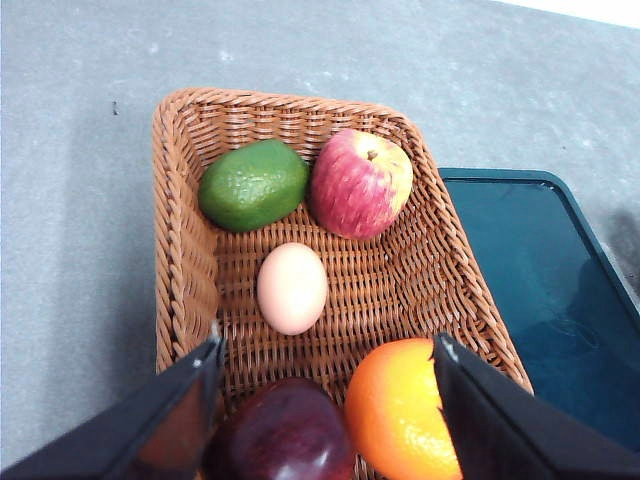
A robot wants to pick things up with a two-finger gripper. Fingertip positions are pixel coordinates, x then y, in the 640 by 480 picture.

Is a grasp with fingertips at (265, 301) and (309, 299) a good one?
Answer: No

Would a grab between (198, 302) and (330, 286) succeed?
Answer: No

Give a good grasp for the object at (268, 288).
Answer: [[238, 303], [333, 296]]

